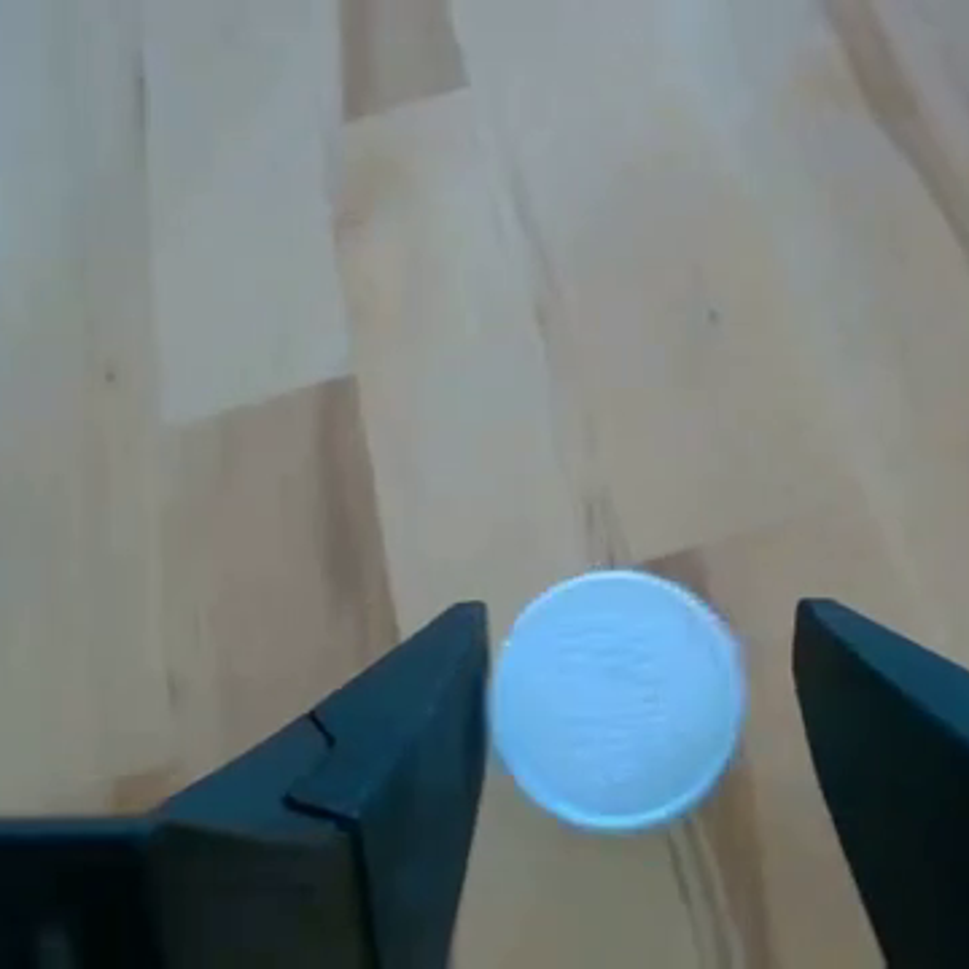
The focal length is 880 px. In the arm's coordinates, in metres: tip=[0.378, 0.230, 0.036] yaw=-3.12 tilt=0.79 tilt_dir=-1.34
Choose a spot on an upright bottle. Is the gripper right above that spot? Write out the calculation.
Upright bottle: at (617, 695)
Going straight down, the gripper lands at: (658, 635)
Error right in the image ~ -0.003 m
Error up in the image ~ -0.010 m
Image right, in the arm's axes = (cos(yaw), sin(yaw)) = (cos(-3.12), sin(-3.12)) = (-1.000, -0.022)
Image up, in the arm's axes = (-sin(yaw), cos(yaw)) = (0.022, -1.000)
Move = error right * image right + error up * image up = -0.003 * (-1.000, -0.022) + (-0.010) * (0.022, -1.000) = (0.003, 0.010) m
Target = tip + move = (0.378, 0.230) + (0.003, 0.010) = (0.381, 0.240) m
Distance to move = sqrt(0.003**2 + 0.010**2) = 0.010 m
Lined up (within 0.02 m)? 0.010 < 0.02, so yes
